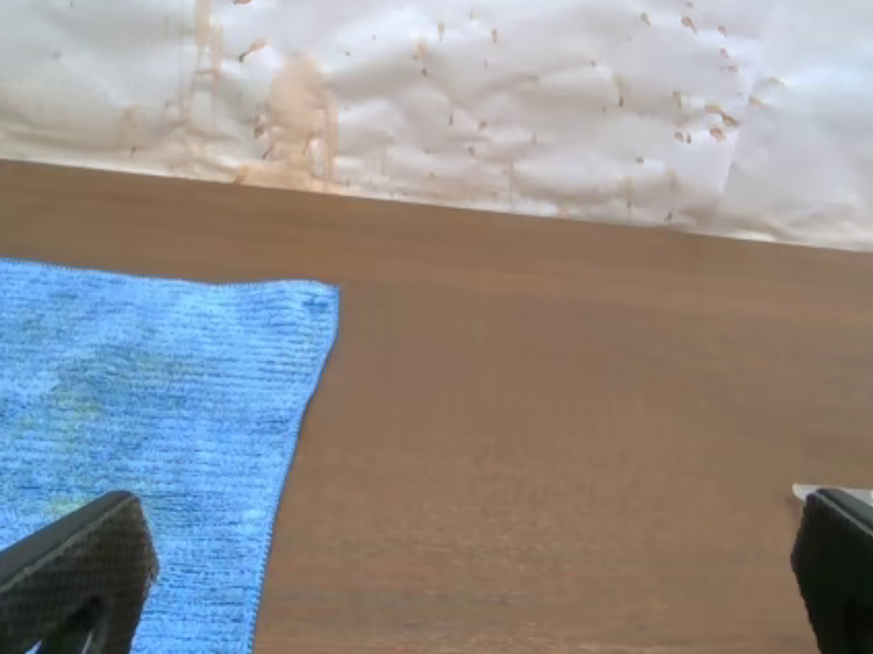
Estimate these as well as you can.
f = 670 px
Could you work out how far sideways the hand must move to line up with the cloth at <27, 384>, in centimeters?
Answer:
23.8 centimeters left
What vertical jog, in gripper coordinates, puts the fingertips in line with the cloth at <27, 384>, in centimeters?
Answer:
12.7 centimeters down
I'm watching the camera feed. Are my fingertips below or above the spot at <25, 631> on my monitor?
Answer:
above
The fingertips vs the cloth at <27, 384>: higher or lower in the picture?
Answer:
lower
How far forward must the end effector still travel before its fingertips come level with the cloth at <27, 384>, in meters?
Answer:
0.201 meters
